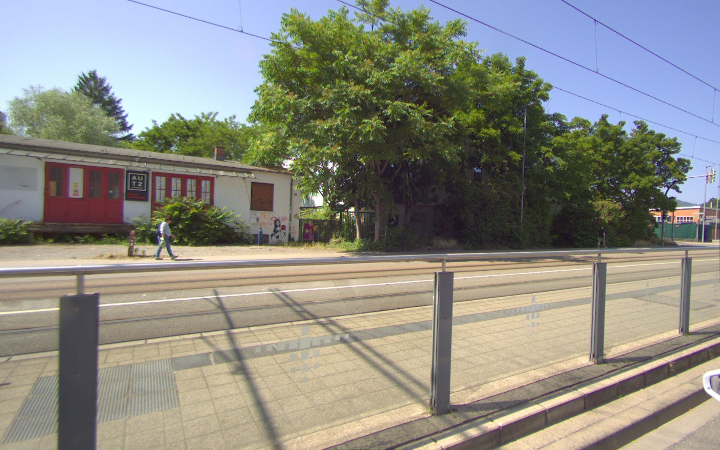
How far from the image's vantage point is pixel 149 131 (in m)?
34.7

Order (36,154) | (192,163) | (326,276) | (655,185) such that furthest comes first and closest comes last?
1. (655,185)
2. (192,163)
3. (36,154)
4. (326,276)

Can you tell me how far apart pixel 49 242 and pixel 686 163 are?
49.5 metres

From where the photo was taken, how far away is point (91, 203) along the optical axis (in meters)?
17.8

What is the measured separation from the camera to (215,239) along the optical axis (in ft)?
63.7

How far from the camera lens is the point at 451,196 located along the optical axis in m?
21.6

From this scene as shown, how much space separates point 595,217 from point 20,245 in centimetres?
3694

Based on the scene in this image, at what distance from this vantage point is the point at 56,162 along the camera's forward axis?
672 inches

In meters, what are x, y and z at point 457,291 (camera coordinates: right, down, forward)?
(1.97, 1.28, 7.68)

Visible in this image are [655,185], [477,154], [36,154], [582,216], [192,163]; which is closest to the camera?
[36,154]

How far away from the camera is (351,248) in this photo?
19.1 m

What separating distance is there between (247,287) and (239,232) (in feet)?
42.7

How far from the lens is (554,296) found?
20.9ft

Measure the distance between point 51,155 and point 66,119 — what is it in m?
26.0

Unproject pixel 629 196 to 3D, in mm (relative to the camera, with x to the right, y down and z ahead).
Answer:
(22257, -2496, 30762)

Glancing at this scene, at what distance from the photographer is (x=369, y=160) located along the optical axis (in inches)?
718

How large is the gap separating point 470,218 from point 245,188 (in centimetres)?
1340

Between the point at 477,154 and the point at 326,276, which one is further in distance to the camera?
the point at 477,154

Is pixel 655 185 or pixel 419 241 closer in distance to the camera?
pixel 419 241

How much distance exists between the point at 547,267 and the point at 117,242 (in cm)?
1786

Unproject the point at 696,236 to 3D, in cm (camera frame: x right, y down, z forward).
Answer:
(4266, 104, 4723)

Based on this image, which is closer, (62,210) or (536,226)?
(62,210)

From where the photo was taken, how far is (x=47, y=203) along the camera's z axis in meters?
17.0
